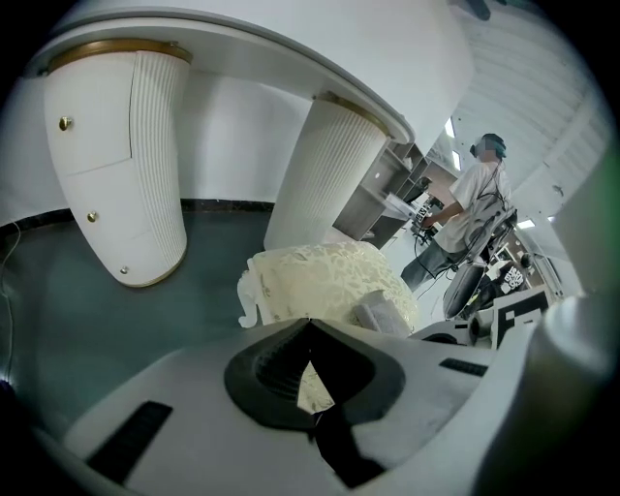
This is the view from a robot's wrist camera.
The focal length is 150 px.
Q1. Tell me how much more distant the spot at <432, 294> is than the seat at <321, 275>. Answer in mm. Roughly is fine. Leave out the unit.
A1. 1769

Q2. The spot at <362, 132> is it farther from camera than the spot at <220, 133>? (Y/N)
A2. N

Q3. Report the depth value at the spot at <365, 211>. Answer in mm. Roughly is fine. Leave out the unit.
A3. 1149

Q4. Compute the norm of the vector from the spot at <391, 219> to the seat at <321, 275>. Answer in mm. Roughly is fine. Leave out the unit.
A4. 1667

